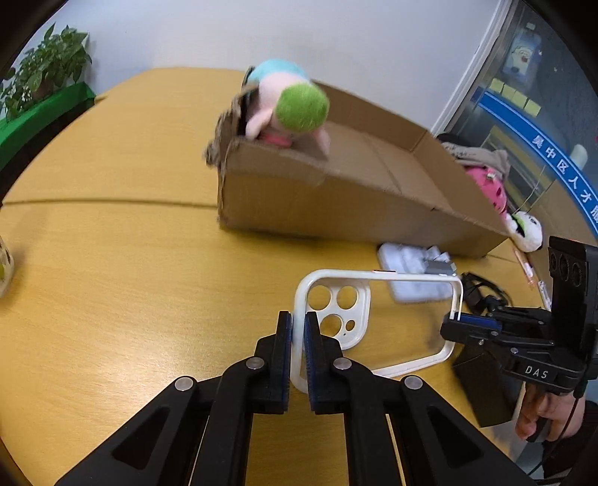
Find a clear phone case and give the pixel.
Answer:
[374,277]

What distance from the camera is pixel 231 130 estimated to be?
0.597 feet

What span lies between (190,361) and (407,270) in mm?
206

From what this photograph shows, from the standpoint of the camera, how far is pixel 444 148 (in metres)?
0.406

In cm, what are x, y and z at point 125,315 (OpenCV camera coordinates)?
(-12.2, 4.2, 12.9)

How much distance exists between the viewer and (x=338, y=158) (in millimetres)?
338

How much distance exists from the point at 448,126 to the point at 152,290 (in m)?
1.353

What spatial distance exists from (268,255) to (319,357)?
12.4 centimetres

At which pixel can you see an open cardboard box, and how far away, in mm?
(318,202), 158 mm

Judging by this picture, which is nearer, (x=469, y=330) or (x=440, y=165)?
(x=469, y=330)

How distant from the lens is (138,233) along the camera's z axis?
16.8cm

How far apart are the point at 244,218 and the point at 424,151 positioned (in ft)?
1.704

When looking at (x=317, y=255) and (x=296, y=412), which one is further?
(x=317, y=255)

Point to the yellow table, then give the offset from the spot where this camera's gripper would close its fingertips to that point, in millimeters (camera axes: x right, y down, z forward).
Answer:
(112, 261), offset (-150, -31, 15)

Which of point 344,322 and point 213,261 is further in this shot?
point 213,261

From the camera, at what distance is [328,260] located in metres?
0.214

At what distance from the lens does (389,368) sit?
0.161 metres

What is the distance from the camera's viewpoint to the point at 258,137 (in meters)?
0.260

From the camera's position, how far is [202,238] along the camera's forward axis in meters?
0.186

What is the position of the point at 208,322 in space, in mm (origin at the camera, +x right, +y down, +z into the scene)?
(-61, 46, 149)
